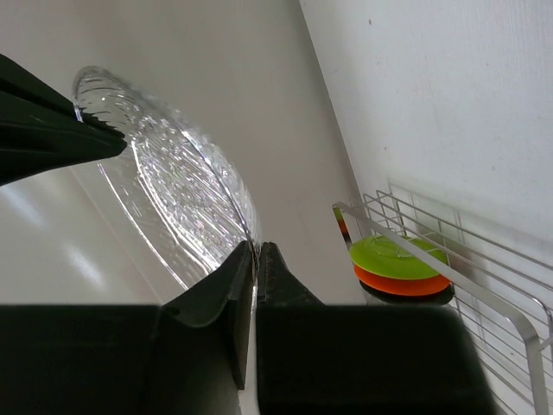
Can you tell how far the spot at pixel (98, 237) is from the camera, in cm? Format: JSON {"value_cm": 69.2}
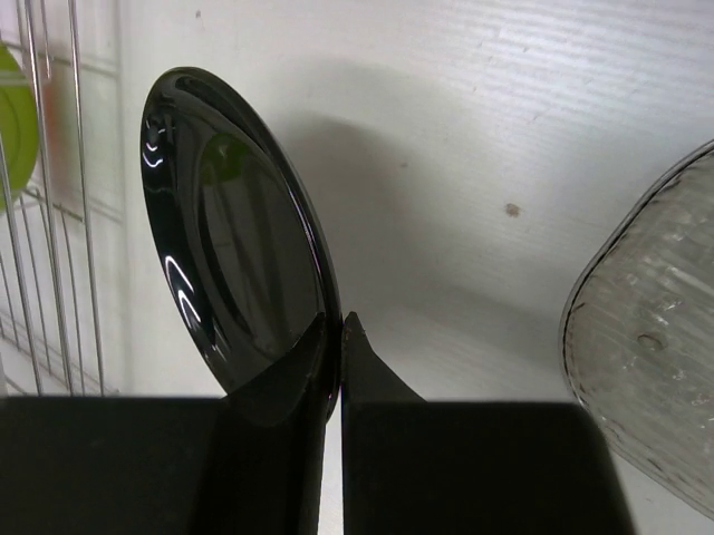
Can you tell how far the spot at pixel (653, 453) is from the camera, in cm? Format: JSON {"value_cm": 18.9}
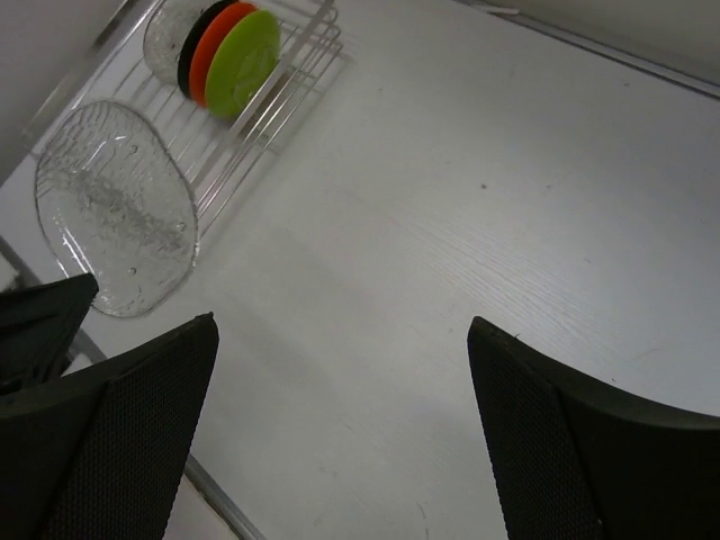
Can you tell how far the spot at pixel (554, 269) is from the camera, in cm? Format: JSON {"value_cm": 48.8}
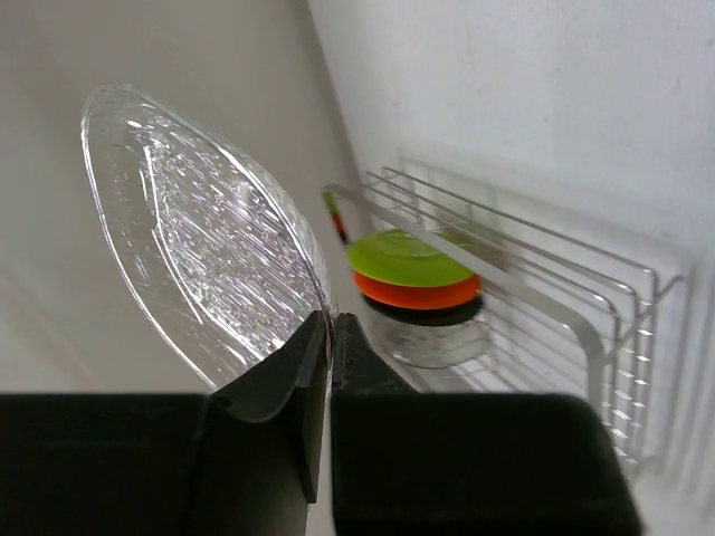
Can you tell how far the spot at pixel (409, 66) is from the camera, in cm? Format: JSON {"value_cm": 46.5}
